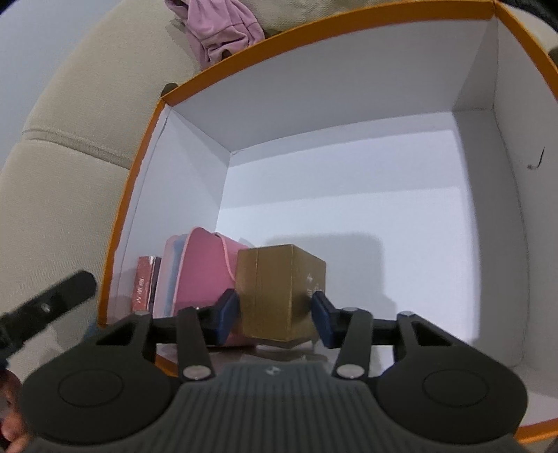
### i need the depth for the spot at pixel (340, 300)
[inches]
7.3 in

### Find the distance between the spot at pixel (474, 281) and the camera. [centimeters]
13.7 cm

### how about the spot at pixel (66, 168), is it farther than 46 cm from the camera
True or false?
False

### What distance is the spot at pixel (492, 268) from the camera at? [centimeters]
13.1 cm

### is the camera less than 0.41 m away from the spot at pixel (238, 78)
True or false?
True

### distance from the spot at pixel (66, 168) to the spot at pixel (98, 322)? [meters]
0.232 m

